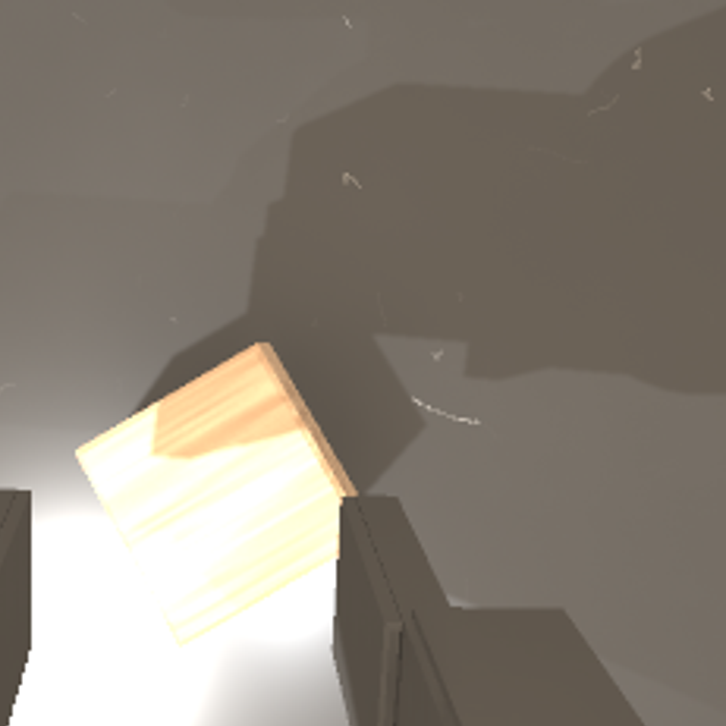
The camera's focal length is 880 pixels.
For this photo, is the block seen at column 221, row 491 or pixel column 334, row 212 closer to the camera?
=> the block seen at column 221, row 491
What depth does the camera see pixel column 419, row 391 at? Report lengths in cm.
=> 20.8 centimeters or so.
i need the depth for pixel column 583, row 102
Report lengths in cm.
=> Approximately 20.8 centimeters.
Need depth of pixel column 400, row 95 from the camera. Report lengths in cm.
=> Somewhere near 20.6 centimeters.
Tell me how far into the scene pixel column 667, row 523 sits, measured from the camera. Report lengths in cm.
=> Roughly 21.2 centimeters.
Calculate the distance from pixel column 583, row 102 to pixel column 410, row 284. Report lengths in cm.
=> ~5.8 centimeters
